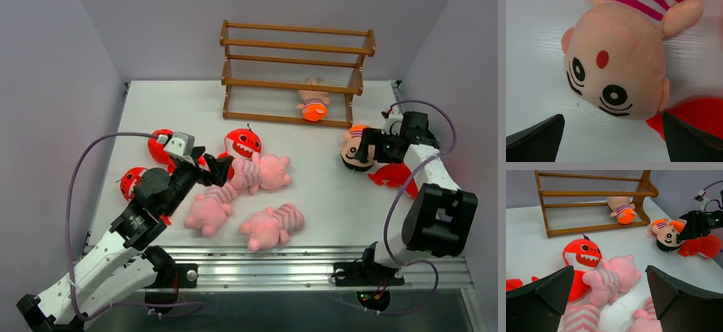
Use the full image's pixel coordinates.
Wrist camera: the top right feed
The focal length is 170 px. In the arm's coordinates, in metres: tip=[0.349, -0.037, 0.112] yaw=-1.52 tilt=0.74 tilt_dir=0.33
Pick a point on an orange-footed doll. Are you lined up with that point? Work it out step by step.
Orange-footed doll: pixel (615, 72)
Spot straight below the gripper: (615, 113)
Gap right in the image ≈ 0.005 m
Gap up in the image ≈ 0.039 m
Image right, in the arm's axes = (cos(yaw), sin(yaw)) = (cos(-1.52), sin(-1.52)) = (0.051, -0.999)
Image up, in the arm's axes = (-sin(yaw), cos(yaw)) = (0.999, 0.051)
Move = gap right × image right + gap up × image up = 0.005 × (0.051, -0.999) + 0.039 × (0.999, 0.051) = (0.039, -0.003) m
Target = tip + move = (0.349, -0.037) + (0.039, -0.003) = (0.388, -0.040) m
Distance to move = √(0.039² + (-0.003)²) = 0.039 m
Lined up (within 0.02 m)? 0.039 ≥ 0.02, so no
